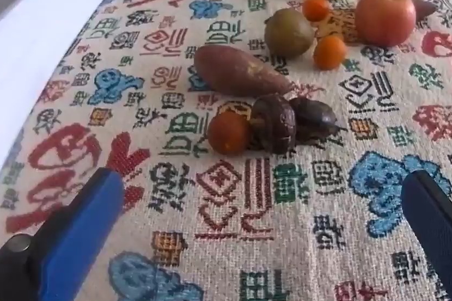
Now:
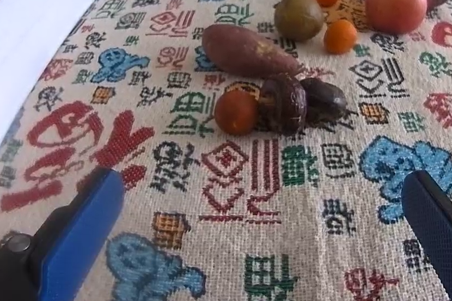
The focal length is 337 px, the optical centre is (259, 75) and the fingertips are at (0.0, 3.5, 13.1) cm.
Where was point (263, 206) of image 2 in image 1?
[256, 223]
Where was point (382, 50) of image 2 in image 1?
[371, 64]
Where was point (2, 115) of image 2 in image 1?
[5, 136]
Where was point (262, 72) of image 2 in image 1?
[254, 92]
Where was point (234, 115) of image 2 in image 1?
[227, 136]
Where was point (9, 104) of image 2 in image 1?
[10, 125]
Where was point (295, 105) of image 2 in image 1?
[284, 126]
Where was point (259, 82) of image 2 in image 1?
[251, 101]
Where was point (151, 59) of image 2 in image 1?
[146, 80]
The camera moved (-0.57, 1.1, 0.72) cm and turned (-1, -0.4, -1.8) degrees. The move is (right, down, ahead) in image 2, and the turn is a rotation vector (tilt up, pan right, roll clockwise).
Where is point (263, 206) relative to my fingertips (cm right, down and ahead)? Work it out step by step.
Same point in image 1: (256, 223)
Lens distortion: too large to triangulate
Depth ≈ 19.2 cm
Right of the camera ≈ 0.2 cm
Down from the camera ≈ 7.9 cm
Offset = (right, down, depth) - fingertips = (0.2, 7.9, 19.2) - (0.0, 3.5, 13.1) = (0.2, 4.4, 6.1) cm
Between the fingers? no
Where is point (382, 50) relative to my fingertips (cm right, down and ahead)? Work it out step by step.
Same point in image 1: (371, 64)
Lens distortion: small
Without the rotation = (371, 64) rotated by (1, 0.4, 1.8) degrees = (374, 62)
Disparity in y = 62 - 50 = 12 px
Pixels from centre = 62 - 75 = -13 px
Depth = (focal length × move down - pixels from centre × move ahead) / disparity = (337 × 1.1 - (-13) × 0.72) / 12 = (370.7 - (-9.36)) / 12 = 380.06 / 12 = 31.7 cm
Right of the camera ≈ 12.1 cm
Down from the camera ≈ -2.4 cm
Offset = (right, down, depth) - fingertips = (12.1, -2.4, 31.7) - (0.0, 3.5, 13.1) = (12.1, -5.9, 18.6) cm
Between the fingers? no
